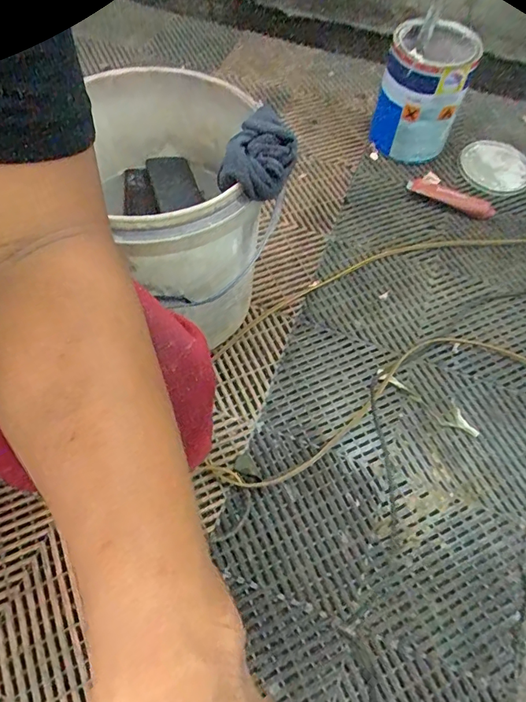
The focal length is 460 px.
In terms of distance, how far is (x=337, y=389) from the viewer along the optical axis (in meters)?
0.715

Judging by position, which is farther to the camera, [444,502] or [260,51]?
[260,51]

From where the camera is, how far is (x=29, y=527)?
60.6 cm

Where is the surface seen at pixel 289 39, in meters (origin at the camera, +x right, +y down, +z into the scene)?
(0.066, -0.777, 1.146)

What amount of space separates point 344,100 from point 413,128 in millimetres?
215

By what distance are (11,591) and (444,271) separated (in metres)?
0.814

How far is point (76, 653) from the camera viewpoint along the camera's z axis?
0.540 meters

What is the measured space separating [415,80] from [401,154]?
13.1cm

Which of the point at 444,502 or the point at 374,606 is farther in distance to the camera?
the point at 444,502

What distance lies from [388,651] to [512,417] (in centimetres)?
38.4

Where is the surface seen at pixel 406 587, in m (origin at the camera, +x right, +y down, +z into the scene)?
(0.184, 0.304, 0.591)

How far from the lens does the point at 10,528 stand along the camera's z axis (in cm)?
60.4

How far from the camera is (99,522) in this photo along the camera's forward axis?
194mm

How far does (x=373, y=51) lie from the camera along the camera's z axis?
1087mm

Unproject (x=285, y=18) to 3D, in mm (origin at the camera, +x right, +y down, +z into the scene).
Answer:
(57, -831, 1152)

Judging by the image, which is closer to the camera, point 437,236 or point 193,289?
point 193,289

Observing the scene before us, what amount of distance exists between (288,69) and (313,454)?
3.019ft

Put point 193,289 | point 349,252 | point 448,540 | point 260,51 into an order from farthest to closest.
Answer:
1. point 260,51
2. point 349,252
3. point 448,540
4. point 193,289

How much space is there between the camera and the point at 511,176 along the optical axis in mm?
941

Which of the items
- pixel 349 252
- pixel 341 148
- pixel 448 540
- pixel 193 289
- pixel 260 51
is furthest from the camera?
pixel 260 51

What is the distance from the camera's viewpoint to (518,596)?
23.36 inches

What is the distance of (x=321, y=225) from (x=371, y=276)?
143mm

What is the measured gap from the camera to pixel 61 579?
22.62 inches
